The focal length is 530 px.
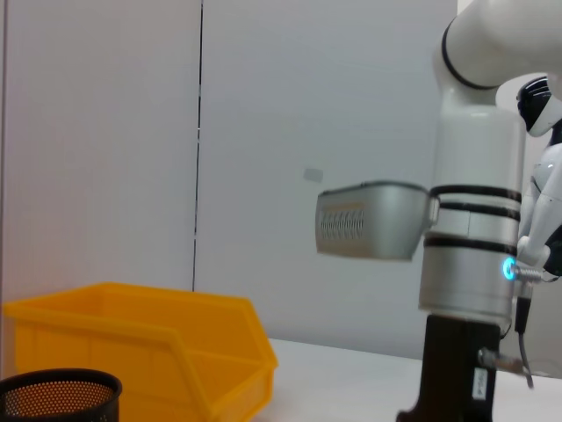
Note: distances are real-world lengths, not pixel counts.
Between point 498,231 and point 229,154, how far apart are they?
0.55 metres

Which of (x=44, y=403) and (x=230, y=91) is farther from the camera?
(x=230, y=91)

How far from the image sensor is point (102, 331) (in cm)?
44.9

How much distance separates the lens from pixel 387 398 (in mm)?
614

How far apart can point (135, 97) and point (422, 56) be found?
41.6 cm

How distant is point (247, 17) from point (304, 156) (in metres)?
0.24

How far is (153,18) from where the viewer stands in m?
0.73

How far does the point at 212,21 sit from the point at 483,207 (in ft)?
2.03

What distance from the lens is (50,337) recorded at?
477 millimetres

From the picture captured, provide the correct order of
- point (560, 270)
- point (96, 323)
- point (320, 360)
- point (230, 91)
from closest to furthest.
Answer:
point (96, 323) → point (320, 360) → point (230, 91) → point (560, 270)

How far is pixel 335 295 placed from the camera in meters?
0.83

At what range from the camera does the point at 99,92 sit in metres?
0.64

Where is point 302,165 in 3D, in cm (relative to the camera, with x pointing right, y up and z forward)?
(4.3, 7.5, 83.9)

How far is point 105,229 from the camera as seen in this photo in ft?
2.18

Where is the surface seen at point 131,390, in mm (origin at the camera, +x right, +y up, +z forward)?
(-118, -146, 444)

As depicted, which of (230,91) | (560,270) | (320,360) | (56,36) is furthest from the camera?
(560,270)

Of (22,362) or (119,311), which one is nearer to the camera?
(22,362)

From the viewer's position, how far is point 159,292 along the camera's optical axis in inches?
23.09

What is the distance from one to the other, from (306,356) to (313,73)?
42.5cm

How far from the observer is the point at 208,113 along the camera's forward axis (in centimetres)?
86.8

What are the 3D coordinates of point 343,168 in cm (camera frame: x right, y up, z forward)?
(10.6, 7.0, 82.5)

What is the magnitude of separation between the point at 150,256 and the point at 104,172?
6.21 inches

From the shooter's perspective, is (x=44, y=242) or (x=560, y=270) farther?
(x=560, y=270)
